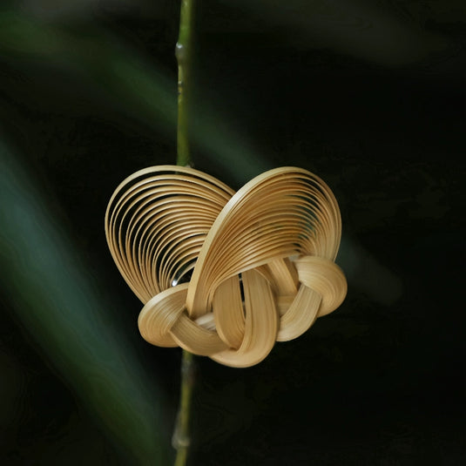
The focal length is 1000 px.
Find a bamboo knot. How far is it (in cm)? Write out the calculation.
Location: (227, 258)
Edges: (107, 240), (344, 277)
Apparent span = √((344 - 107)² + (277 - 240)²) = 240 px
Actual span ≈ 9.0 cm
Depth = focal length · actual span / apparent span = 1000 · 9.0 / 240 = 37.5 cm
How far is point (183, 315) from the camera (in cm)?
36.8
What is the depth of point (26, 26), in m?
0.410
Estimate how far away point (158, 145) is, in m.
0.423
